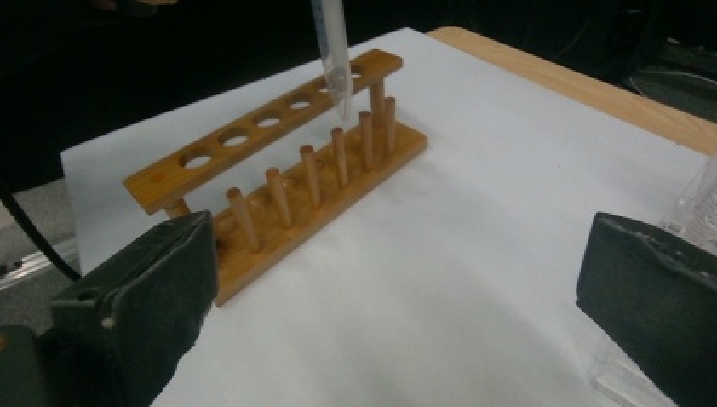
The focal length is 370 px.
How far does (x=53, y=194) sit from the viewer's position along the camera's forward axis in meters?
1.39

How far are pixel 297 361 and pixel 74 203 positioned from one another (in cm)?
27.9

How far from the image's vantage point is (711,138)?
378 millimetres

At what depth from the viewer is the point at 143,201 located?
21.9cm

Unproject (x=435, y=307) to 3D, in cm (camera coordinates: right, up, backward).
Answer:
(5.2, -7.0, -25.0)

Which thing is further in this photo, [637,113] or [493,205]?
[637,113]

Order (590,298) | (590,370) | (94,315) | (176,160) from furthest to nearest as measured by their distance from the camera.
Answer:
(176,160), (590,370), (590,298), (94,315)

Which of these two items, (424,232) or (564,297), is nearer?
(564,297)

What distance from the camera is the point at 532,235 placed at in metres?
0.29

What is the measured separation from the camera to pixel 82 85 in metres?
0.95

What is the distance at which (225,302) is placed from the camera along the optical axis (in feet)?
0.87

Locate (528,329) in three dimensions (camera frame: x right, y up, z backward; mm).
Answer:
(109, -80, -234)

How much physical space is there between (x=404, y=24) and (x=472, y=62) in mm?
1052

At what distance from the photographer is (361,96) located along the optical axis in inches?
17.82

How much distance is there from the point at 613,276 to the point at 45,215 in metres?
1.71

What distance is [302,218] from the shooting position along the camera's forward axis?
296 mm

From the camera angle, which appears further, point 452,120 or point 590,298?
point 452,120

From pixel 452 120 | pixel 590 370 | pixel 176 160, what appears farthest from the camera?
pixel 452 120

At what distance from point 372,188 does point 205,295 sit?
256mm

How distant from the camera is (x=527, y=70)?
19.95 inches

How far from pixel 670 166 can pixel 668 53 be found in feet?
6.22

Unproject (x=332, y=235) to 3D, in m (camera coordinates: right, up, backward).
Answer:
(-0.021, -0.026, -0.301)

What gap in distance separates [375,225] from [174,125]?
0.930ft
